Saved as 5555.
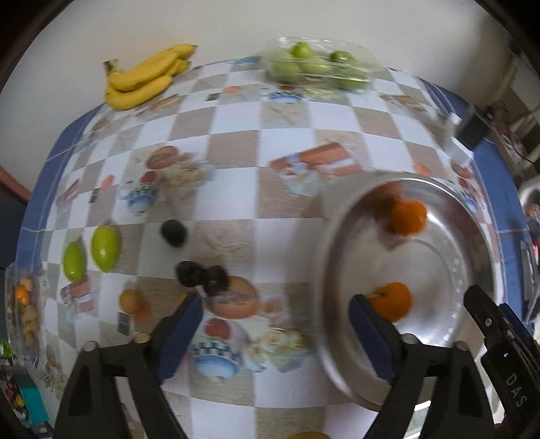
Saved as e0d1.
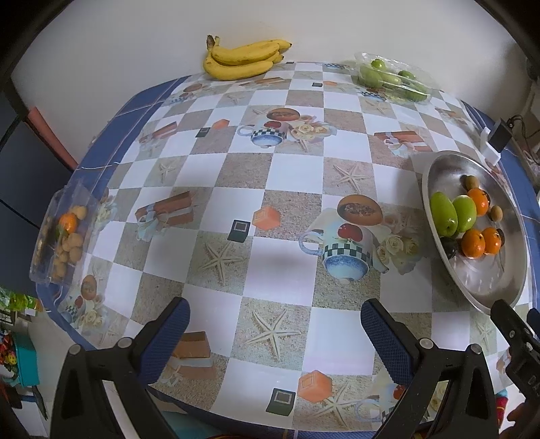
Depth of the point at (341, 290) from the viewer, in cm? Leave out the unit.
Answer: 18.6
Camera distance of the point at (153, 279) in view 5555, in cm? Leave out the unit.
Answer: 19.0
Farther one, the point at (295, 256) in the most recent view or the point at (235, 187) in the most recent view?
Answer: point at (235, 187) in the most recent view
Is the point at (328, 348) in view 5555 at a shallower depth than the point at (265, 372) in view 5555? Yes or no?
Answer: Yes.
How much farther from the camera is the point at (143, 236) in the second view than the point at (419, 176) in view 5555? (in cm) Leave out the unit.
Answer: 6.3
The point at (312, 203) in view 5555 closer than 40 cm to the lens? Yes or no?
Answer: Yes.
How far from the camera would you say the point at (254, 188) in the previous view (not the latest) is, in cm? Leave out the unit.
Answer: 21.3
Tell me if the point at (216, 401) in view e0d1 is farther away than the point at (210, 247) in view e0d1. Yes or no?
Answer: No.
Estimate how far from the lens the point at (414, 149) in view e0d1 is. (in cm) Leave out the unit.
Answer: 24.5
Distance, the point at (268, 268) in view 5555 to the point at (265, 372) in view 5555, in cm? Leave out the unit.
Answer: 9.7
